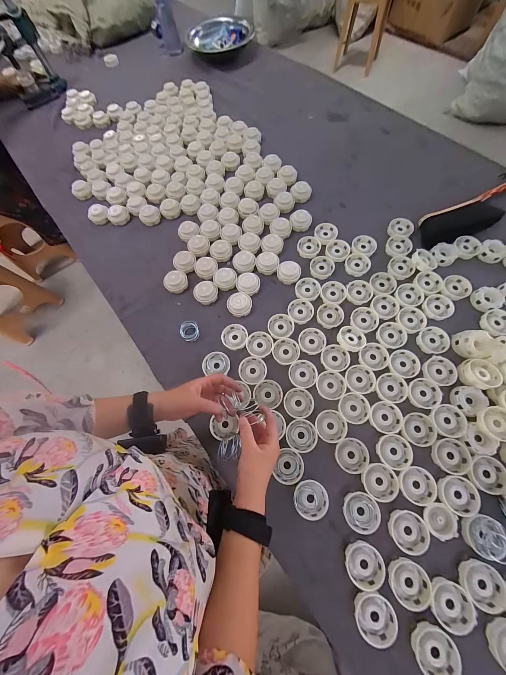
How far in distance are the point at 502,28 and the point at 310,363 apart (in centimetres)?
240.8

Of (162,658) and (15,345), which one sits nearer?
(162,658)

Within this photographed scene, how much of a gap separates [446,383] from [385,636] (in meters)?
0.43

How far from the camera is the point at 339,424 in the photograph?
1.594ft

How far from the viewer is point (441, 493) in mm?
428

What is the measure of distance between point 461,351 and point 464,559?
37.1 centimetres

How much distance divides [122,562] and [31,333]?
159.0 cm

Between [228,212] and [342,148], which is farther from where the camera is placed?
[342,148]

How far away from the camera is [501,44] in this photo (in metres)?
1.41

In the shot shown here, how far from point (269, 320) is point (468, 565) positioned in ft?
1.79

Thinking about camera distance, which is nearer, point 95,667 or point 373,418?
point 95,667

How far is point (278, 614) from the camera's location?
0.74 meters

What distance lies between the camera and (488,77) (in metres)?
1.52

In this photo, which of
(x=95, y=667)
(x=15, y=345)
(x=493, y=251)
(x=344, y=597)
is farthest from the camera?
(x=15, y=345)

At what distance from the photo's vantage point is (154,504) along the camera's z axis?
0.23m

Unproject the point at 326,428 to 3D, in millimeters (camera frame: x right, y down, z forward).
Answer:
(149, 183, 482)

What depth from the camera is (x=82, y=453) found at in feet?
0.78

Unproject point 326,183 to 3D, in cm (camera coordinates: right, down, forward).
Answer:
(33.8, -70.4, 109.0)

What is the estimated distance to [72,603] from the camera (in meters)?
0.15

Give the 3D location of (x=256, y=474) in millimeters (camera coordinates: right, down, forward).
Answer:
(5, 188, 328)

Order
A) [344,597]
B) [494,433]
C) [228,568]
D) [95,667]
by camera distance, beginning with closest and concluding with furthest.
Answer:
1. [95,667]
2. [228,568]
3. [344,597]
4. [494,433]

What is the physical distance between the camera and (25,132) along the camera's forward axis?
88.8 centimetres

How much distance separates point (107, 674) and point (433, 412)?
1.832ft
